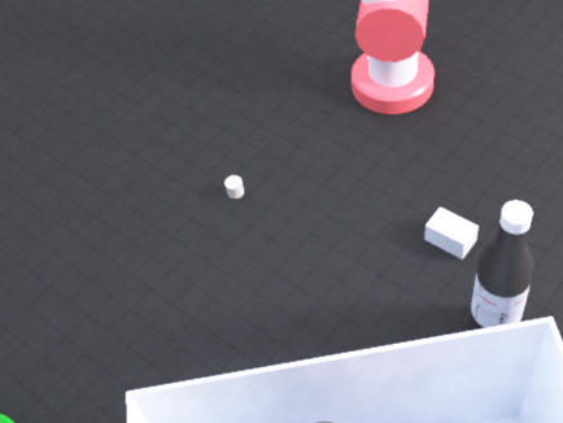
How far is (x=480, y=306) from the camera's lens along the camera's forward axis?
91.3 cm

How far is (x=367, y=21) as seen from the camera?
1.10 m

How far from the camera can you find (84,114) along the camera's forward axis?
4.225ft

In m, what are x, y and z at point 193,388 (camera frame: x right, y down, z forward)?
(-0.081, 0.164, 0.741)

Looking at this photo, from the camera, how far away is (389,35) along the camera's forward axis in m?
1.11

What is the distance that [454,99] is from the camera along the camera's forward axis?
1.23 meters

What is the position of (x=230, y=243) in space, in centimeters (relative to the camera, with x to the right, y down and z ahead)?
(-7.0, 4.4, 110.1)

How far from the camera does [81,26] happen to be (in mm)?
1428

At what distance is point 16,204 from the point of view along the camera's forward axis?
1.19 meters

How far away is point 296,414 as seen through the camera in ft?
2.68
